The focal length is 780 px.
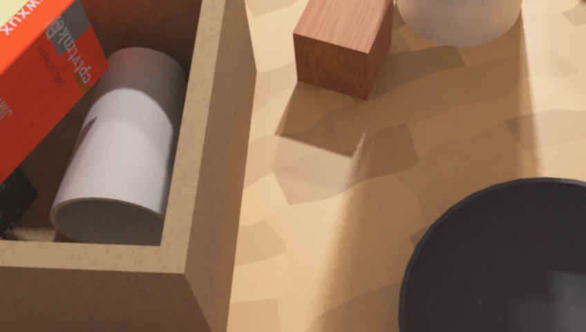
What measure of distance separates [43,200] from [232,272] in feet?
0.439

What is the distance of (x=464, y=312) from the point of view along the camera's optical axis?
0.435m

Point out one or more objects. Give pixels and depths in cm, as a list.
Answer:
- cup (124, 153): 42.7 cm
- cube (343, 44): 48.1 cm

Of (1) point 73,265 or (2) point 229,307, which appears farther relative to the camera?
(2) point 229,307

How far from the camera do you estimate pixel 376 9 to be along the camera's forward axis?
494 mm

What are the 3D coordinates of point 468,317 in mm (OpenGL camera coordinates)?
(98, -84, -435)

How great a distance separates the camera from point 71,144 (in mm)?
514

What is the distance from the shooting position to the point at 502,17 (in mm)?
521

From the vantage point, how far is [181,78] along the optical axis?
48.4 centimetres

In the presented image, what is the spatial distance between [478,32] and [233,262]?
227 millimetres

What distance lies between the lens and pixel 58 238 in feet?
1.572

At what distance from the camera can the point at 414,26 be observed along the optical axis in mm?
543

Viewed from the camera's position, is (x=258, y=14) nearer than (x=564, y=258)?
No

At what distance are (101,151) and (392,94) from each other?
200 mm

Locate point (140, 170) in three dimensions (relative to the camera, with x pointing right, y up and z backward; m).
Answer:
(-0.083, -0.002, -0.425)

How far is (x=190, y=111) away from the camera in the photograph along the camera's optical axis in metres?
0.378

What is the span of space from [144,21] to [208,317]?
195 millimetres

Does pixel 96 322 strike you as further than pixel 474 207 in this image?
No
